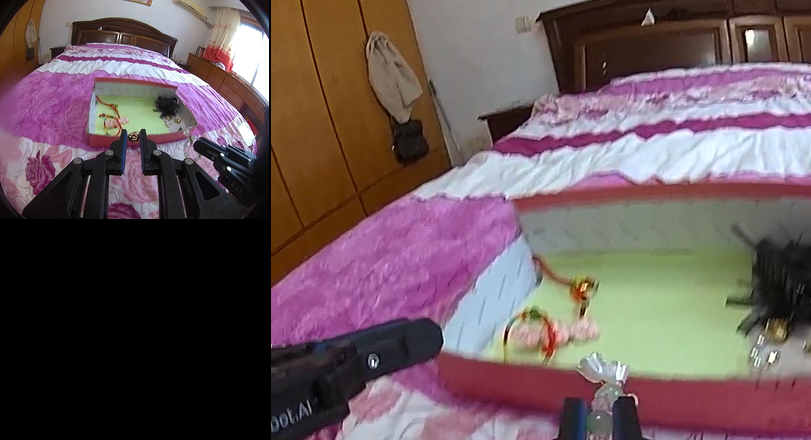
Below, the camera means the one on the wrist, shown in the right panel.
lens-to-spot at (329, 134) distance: 6.3 feet
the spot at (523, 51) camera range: 7.1 feet
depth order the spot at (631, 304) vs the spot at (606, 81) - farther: The spot at (606, 81)
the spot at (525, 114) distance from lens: 6.3 feet
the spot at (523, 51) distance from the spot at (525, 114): 1.7 feet
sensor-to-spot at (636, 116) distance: 3.7 feet
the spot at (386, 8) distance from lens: 7.1 feet
